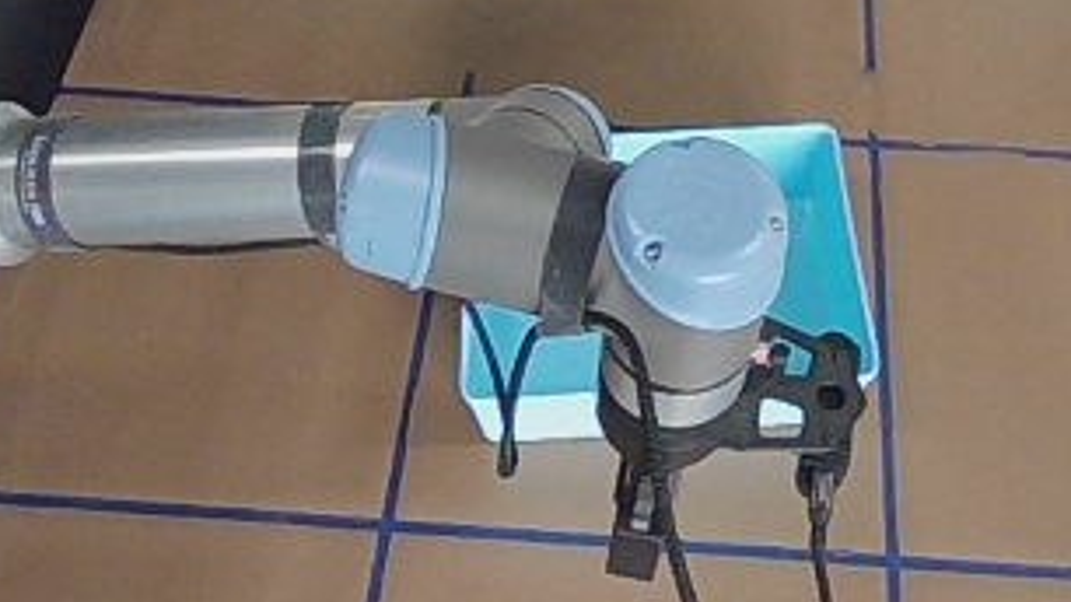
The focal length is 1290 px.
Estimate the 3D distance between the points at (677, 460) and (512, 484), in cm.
40.5
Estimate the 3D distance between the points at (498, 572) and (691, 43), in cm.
56.0
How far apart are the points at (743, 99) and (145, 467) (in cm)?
63.1
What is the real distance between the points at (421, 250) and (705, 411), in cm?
16.6
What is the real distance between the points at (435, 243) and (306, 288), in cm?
63.3
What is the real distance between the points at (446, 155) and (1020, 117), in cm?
83.9
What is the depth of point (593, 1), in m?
1.339
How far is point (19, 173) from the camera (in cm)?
71.1
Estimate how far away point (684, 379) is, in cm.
58.9
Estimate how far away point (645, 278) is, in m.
0.527
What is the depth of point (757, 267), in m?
0.520
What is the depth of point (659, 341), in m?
0.560
